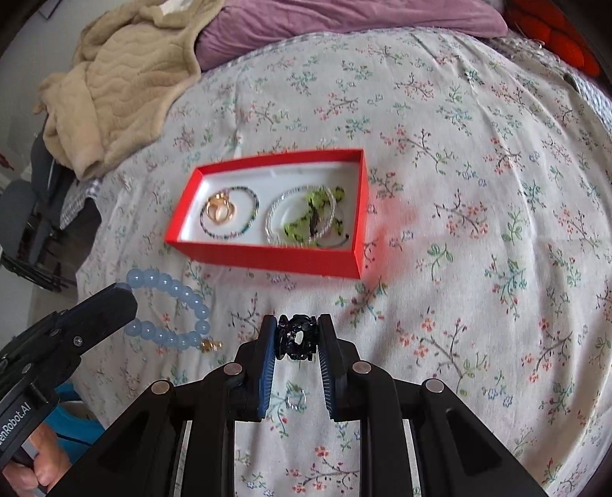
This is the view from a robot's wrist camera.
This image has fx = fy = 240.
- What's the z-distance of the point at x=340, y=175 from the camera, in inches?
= 7.8
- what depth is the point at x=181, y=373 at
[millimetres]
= 204
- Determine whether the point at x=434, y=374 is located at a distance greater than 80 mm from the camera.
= Yes.
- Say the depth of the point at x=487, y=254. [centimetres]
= 16.2
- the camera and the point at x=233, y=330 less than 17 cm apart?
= No.
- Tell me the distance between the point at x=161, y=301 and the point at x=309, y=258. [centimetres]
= 19.6
